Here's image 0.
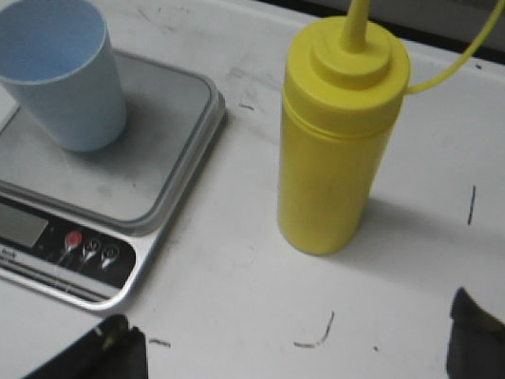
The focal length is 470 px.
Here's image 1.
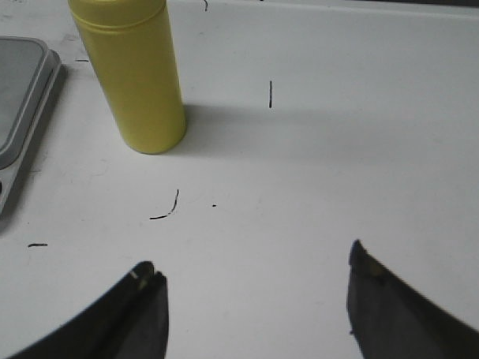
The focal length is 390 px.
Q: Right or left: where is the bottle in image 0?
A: right
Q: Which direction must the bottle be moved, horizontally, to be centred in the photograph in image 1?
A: right
